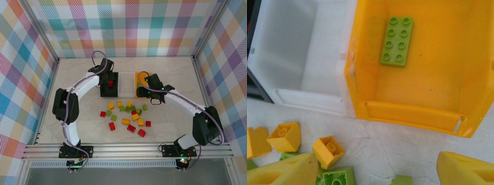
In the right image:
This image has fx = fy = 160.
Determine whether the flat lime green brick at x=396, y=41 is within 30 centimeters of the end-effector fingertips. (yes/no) Yes
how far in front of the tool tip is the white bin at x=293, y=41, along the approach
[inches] 6.5
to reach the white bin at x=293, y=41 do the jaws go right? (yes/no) No
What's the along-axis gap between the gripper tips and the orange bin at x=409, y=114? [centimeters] 7.0
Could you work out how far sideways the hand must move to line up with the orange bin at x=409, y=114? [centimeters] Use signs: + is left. -3.3
